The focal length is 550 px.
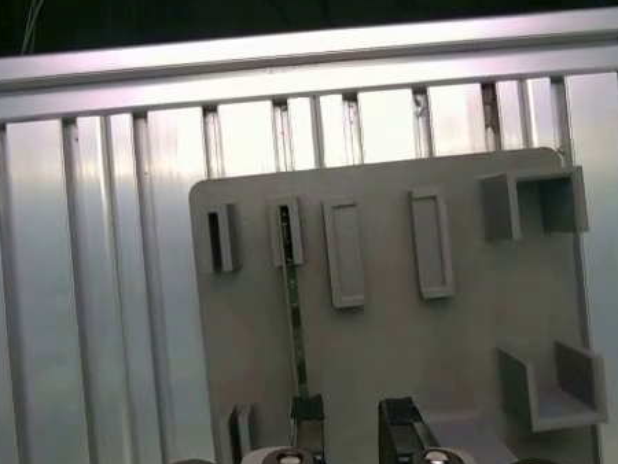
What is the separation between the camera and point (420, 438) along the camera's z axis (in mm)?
132

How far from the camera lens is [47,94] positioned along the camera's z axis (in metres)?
0.306

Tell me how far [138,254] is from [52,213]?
53mm

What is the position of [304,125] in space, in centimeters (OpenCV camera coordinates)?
(-0.3, -6.0, 30.6)

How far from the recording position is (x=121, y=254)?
308 mm

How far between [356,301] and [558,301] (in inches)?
4.48

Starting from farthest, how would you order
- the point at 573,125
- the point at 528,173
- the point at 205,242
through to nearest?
the point at 573,125
the point at 205,242
the point at 528,173

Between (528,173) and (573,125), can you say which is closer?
(528,173)

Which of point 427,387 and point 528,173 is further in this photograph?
point 427,387

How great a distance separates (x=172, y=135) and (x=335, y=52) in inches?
4.07

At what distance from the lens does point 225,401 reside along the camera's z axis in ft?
0.986

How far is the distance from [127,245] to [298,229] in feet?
0.334

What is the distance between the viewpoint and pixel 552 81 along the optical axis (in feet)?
1.008

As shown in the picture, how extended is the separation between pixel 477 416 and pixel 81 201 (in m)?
0.250

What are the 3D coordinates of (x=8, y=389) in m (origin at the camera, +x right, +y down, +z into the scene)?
(-0.168, 0.088, 0.308)

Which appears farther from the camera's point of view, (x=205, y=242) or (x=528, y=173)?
(x=205, y=242)

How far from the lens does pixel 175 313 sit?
307 mm

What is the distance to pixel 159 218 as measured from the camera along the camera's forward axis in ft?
1.007

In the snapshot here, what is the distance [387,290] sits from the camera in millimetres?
298

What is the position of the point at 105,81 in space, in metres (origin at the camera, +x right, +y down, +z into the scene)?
(-0.118, -0.087, 0.312)

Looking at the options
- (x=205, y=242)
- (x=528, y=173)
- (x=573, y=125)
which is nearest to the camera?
(x=528, y=173)

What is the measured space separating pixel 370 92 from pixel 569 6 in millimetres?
1032

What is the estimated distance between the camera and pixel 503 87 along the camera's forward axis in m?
0.304
